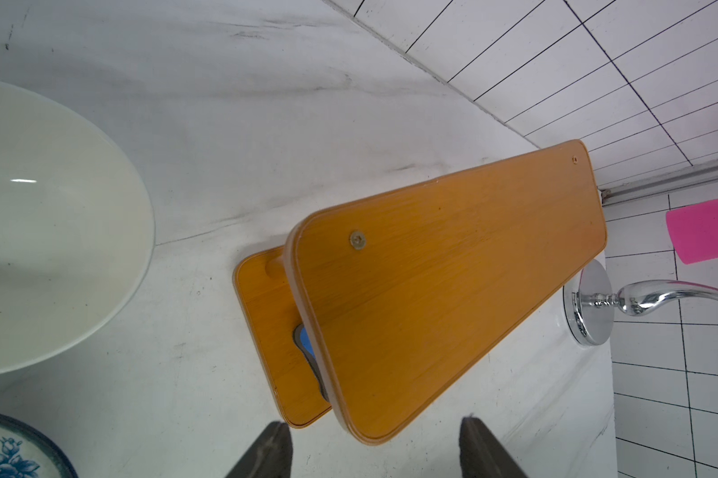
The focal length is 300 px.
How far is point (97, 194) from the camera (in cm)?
16.7
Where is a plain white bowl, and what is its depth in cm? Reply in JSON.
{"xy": [40, 230], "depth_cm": 17.5}
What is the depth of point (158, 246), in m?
0.208
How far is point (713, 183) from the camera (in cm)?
55.6
